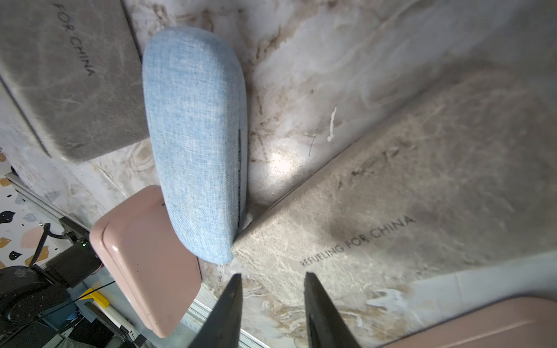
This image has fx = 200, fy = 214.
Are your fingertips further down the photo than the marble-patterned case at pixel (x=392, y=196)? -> yes
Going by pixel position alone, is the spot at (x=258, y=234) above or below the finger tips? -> above
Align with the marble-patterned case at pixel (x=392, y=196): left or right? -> right
